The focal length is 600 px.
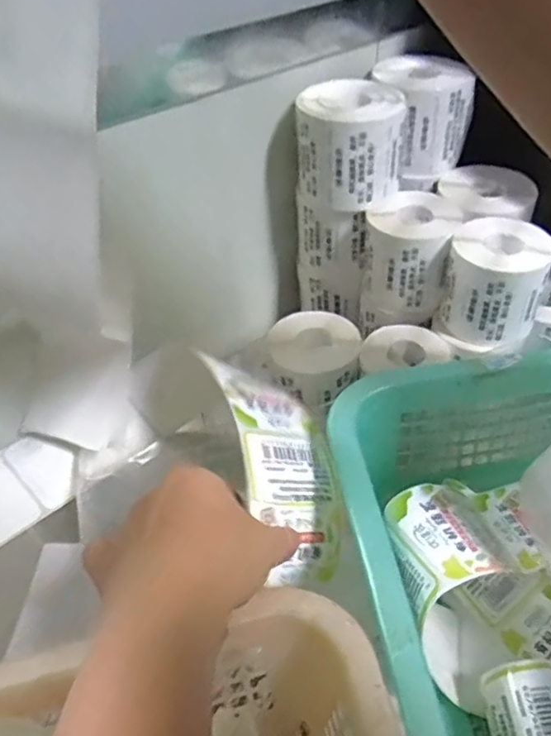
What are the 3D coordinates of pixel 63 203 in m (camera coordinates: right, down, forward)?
(-0.082, -0.063, 0.255)

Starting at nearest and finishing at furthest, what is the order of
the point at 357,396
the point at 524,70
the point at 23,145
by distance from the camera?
the point at 524,70 < the point at 23,145 < the point at 357,396

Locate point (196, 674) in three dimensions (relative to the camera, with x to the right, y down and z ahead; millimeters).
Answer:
(-24, 93, 175)

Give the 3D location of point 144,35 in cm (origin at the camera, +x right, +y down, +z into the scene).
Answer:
(-7.8, -20.2, 40.5)

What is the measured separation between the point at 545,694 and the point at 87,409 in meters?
0.344

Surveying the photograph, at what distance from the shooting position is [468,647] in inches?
12.16

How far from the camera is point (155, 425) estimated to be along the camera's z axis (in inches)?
17.90

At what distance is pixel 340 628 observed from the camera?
0.806 feet

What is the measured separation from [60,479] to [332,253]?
260mm

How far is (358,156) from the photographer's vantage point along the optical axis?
1.366ft

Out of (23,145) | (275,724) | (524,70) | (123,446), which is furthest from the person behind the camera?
(123,446)

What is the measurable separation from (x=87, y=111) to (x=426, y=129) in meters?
0.297

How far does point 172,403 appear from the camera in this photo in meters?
0.466

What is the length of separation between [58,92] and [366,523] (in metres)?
0.217

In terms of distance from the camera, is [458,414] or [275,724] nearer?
[275,724]

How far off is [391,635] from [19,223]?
0.228m

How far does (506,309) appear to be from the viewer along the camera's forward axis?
39.7cm

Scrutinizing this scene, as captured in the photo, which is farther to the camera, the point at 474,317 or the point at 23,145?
the point at 474,317

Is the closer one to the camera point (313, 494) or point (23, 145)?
point (23, 145)

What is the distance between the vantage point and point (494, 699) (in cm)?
26.4

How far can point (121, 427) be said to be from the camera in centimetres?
44.8

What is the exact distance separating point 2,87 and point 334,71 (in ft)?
0.958

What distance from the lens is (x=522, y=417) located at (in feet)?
1.237
